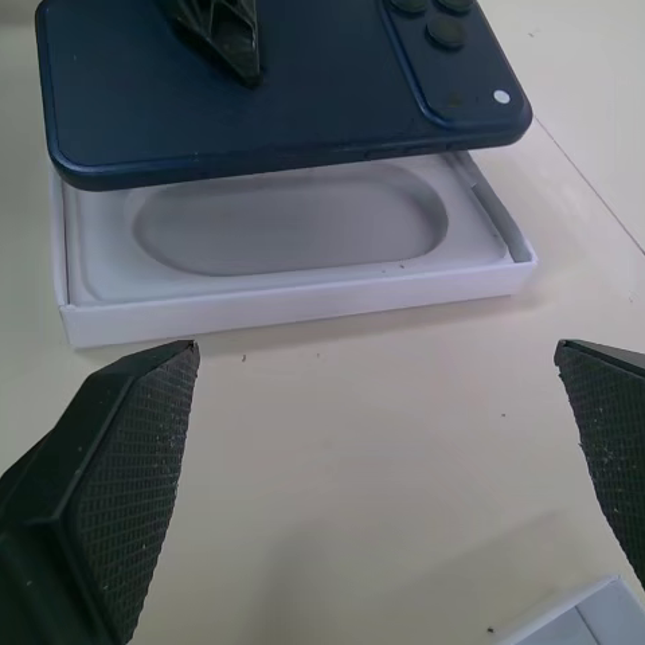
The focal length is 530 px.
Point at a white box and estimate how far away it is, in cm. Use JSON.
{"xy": [297, 289], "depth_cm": 19.1}
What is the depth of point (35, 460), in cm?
6.2
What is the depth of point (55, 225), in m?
0.184
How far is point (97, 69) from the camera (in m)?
0.157
